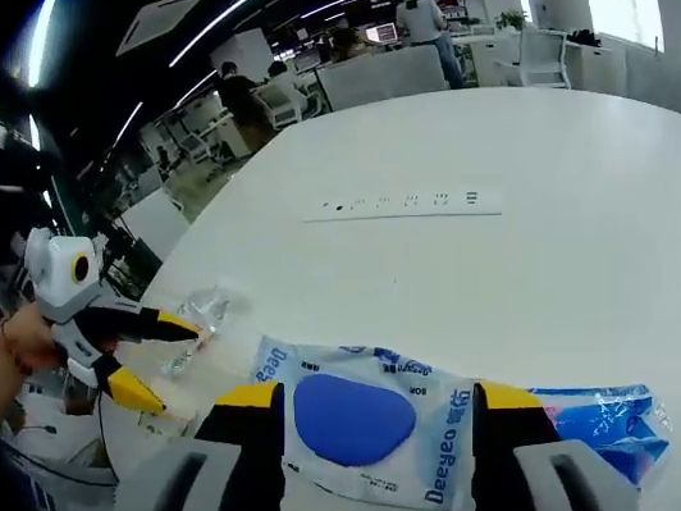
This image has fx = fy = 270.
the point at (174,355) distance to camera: 30.9 cm
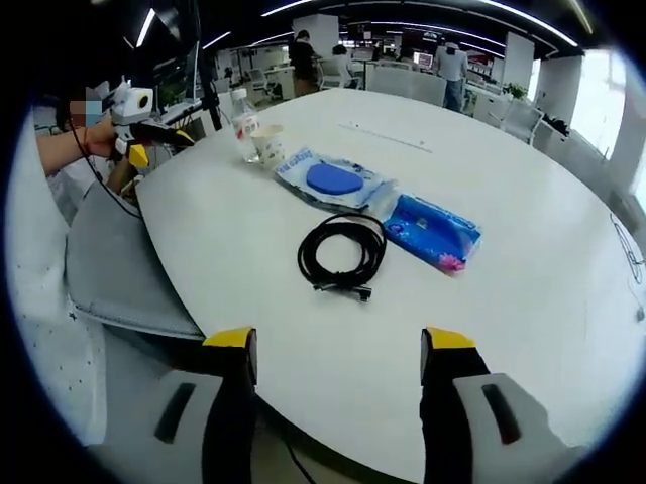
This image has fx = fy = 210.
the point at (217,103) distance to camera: 67.7 cm
